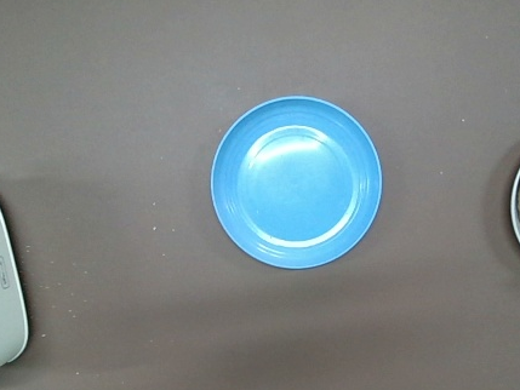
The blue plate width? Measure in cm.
~19.9 centimetres.
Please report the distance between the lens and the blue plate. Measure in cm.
~56.1 centimetres.
